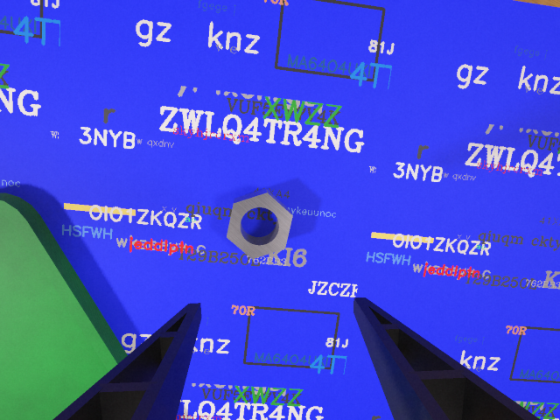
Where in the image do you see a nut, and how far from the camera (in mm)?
(262, 242), 265 mm

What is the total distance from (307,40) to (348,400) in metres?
0.260

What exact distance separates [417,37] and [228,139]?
139mm

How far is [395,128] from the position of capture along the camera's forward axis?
273mm

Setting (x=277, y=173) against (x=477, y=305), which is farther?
(x=477, y=305)

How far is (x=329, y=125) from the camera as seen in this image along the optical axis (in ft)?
0.885

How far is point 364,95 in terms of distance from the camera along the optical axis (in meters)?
0.268

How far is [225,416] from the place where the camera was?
0.999ft

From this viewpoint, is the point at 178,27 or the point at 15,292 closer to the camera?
the point at 178,27

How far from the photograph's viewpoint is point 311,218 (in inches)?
11.05

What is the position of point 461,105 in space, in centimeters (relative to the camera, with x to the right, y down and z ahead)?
(12.2, -7.1, 27.4)

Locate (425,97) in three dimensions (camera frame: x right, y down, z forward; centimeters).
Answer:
(9.7, -7.5, 27.1)

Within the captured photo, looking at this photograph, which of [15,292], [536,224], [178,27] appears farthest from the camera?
[536,224]

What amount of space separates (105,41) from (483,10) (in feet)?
0.790

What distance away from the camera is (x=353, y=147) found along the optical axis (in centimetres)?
27.4

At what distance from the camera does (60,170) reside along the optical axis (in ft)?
0.859

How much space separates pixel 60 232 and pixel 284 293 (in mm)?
157

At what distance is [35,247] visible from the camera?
25.3cm
